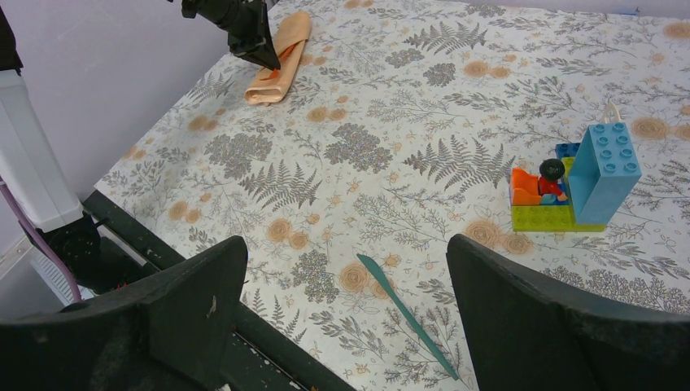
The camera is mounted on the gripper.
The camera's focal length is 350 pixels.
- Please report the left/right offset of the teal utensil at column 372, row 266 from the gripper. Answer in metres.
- Should be 0.032 meters right.
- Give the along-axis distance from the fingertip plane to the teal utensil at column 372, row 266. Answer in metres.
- Roughly 0.148 meters ahead of the tips.
